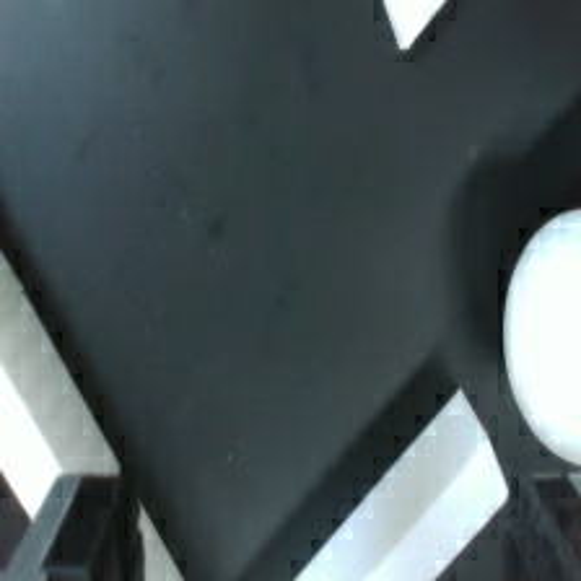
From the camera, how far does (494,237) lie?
197 millimetres

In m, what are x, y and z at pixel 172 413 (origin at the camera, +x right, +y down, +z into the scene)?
(-0.061, 0.036, 0.205)

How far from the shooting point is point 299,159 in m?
0.187

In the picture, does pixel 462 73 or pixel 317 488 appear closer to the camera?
pixel 462 73

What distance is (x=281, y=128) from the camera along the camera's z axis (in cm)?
18.4

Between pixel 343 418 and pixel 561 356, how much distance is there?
0.096 metres

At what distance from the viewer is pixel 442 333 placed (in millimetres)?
203

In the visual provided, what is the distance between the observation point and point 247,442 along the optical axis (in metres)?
0.209

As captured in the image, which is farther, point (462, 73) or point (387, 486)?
point (387, 486)

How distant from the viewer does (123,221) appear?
0.188 metres

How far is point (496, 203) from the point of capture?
0.637 ft

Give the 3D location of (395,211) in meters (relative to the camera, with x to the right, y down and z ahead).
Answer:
(0.047, -0.020, 0.193)

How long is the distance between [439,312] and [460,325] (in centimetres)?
1.1

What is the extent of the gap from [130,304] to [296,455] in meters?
0.092

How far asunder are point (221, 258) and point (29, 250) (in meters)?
0.087

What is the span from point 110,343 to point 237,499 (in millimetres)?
77

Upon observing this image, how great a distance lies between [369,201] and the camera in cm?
19.1

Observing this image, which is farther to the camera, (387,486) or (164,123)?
(387,486)

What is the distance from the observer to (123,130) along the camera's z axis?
0.597ft

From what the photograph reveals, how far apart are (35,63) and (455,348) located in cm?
20.6

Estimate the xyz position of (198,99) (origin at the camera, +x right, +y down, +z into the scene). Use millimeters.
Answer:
(-42, -46, 181)
